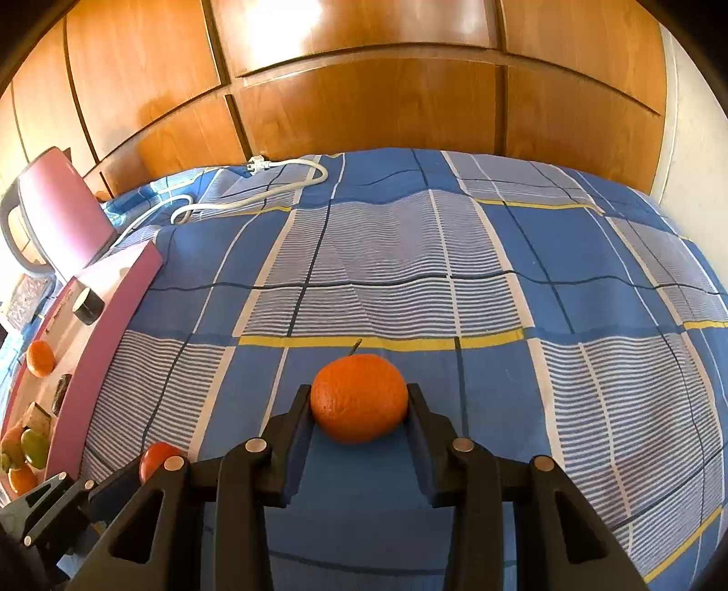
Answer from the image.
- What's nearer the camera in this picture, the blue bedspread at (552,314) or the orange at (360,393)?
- Going with the orange.
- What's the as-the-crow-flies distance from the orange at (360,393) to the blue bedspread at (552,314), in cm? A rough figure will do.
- 12 centimeters or so.
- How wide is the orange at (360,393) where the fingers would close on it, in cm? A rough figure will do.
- I'd estimate 4 centimeters.
